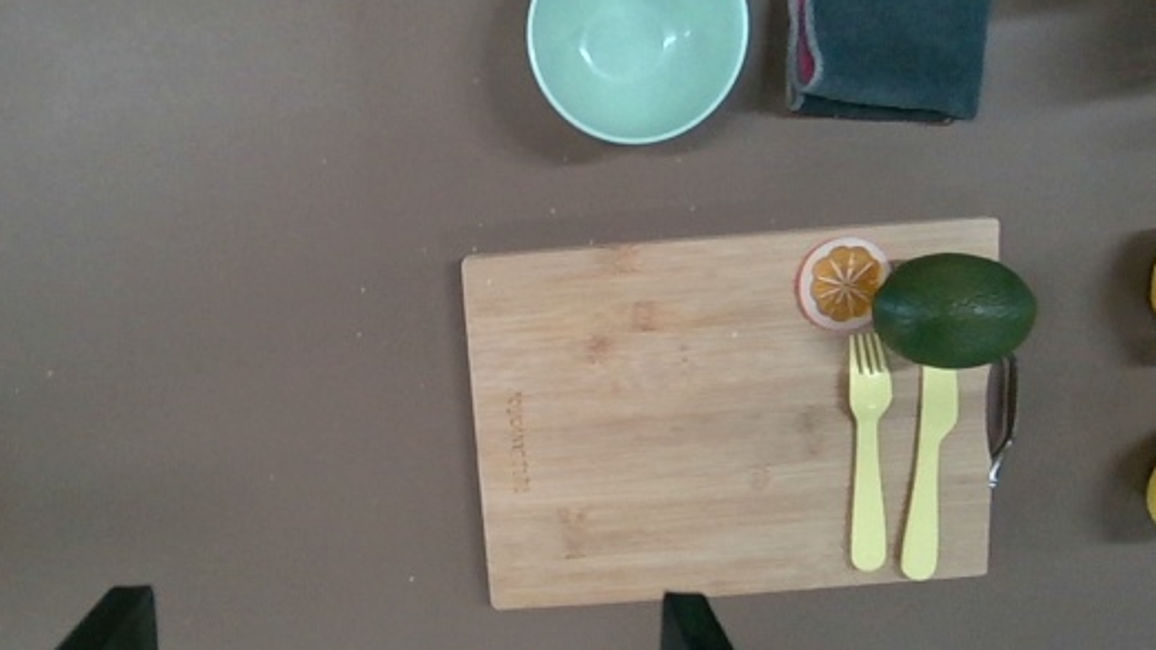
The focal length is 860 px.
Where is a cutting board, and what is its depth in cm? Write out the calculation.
Position in the image: (662, 424)
Opposite edges: (728, 238), (755, 590)
Size in pixels = sqrt((755 - 728)^2 + (590 - 238)^2) = 353 px
Physical size: about 23.8 cm
Depth = focal length * physical size / size in pixels = 860 * 23.8 / 353 = 58.0 cm
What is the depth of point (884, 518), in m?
0.557
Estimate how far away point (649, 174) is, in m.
0.534
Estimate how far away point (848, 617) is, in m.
0.582
